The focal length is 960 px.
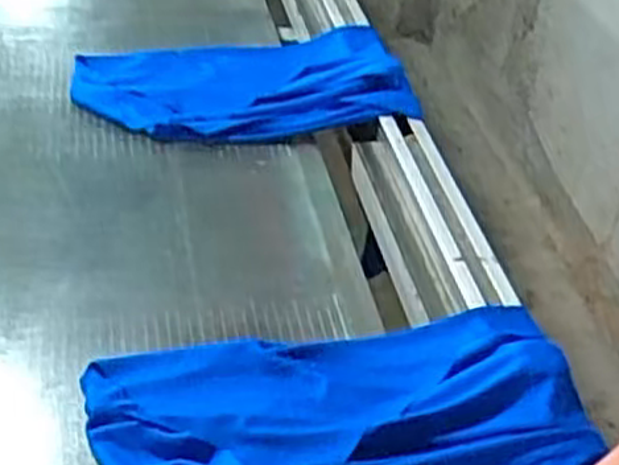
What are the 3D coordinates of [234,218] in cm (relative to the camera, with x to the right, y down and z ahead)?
(-7.7, -1.4, 97.7)

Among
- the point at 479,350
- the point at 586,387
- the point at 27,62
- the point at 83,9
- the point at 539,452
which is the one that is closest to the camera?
the point at 539,452

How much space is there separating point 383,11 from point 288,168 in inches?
76.82

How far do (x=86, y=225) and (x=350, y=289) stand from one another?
0.267 meters

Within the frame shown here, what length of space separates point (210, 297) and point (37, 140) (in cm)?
31.5

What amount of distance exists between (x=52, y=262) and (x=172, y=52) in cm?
39.7

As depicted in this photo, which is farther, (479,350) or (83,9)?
(83,9)

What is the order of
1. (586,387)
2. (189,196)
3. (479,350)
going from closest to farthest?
(479,350) → (189,196) → (586,387)

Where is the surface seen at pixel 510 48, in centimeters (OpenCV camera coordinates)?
(49.4, -45.4, 237.1)

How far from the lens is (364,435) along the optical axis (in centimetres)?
75.6

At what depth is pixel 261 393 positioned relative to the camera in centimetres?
79.3

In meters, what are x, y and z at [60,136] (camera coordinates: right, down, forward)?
(-0.277, -0.106, 1.056)

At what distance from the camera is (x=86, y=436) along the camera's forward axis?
2.401 feet

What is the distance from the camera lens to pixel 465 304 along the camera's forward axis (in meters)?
0.909

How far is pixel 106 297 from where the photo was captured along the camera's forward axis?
0.868 meters

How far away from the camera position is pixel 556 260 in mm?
2188

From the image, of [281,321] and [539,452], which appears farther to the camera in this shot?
[281,321]

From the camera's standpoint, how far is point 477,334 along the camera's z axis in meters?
0.832

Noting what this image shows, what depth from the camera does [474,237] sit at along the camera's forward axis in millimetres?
966

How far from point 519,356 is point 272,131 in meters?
0.426

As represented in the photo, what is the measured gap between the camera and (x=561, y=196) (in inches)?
86.18

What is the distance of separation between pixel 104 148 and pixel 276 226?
21.6 cm

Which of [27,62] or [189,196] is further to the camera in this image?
[27,62]
